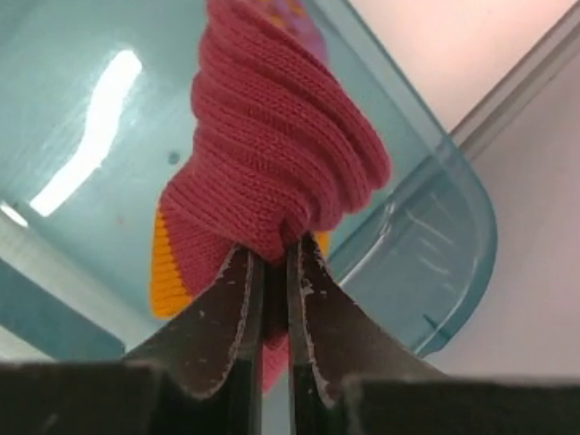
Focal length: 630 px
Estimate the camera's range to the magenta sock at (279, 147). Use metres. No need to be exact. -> 0.13 m, roughly.
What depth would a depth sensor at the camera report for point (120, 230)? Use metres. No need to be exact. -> Close to 0.40 m.
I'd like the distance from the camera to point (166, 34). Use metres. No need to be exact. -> Around 0.35 m.
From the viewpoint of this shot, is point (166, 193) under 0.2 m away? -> yep
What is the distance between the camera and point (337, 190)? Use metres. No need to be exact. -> Roughly 0.14 m.
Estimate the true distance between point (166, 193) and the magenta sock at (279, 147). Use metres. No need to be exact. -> Looks like 0.03 m.
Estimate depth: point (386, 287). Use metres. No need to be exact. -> It's about 0.42 m away.
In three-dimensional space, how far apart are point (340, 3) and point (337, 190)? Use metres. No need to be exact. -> Somewhere around 0.17 m.
